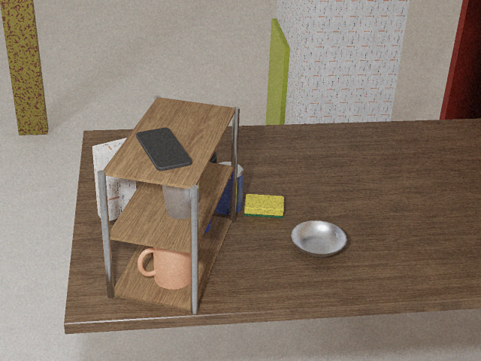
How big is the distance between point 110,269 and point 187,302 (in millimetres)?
170

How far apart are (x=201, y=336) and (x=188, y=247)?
99.2 centimetres

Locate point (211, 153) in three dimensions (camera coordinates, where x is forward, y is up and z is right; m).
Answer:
(1.462, 0.051, -0.056)

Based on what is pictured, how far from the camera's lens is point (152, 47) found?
4.281 metres

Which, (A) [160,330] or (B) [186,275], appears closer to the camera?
(B) [186,275]

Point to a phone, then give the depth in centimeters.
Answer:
(163, 149), 145.4 centimeters

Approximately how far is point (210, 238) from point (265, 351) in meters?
0.741

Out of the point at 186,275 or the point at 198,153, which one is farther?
the point at 186,275

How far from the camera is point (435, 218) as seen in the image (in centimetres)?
182.6

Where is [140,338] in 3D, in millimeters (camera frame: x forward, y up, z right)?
(2361, -491, -310)

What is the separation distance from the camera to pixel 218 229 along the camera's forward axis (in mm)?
1748

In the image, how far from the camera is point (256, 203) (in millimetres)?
1810

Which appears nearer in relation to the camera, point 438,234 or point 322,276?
point 322,276

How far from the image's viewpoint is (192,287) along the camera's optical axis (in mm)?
1480

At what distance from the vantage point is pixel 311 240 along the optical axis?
172.9 cm

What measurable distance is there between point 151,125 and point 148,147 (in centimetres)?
10.3

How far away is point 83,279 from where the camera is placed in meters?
1.595

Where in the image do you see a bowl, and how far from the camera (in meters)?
(319, 238), 1.735 meters

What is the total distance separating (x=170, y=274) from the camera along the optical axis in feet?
5.074
